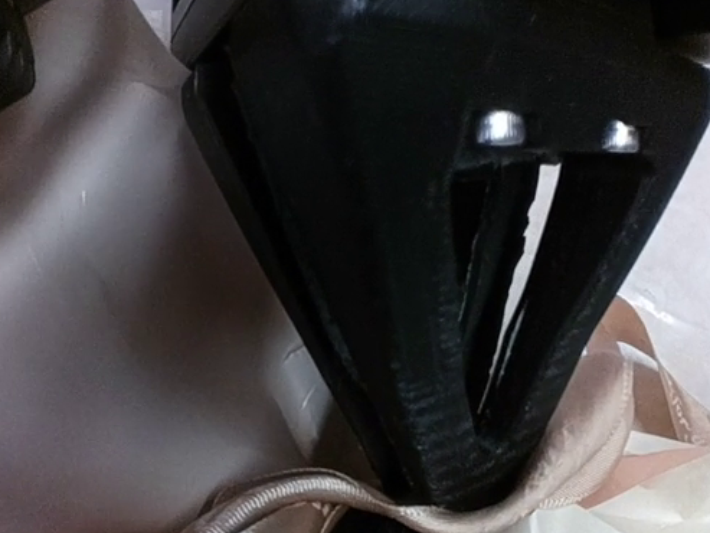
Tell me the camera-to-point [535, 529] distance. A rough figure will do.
84 millimetres

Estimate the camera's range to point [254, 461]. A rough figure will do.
119 millimetres

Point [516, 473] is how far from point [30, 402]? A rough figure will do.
119 millimetres

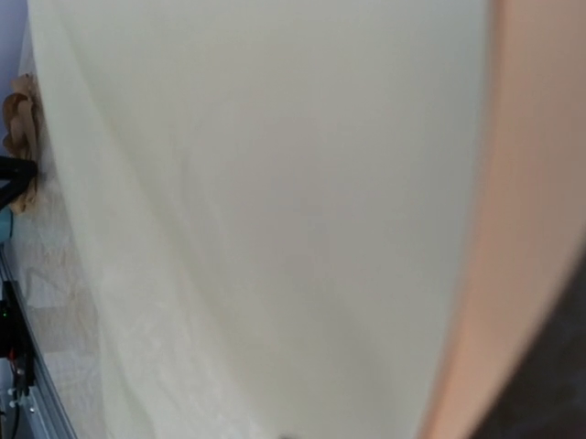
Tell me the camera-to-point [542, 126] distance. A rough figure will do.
87 millimetres

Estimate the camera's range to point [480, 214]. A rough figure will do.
97 millimetres

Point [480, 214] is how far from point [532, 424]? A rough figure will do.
47 millimetres

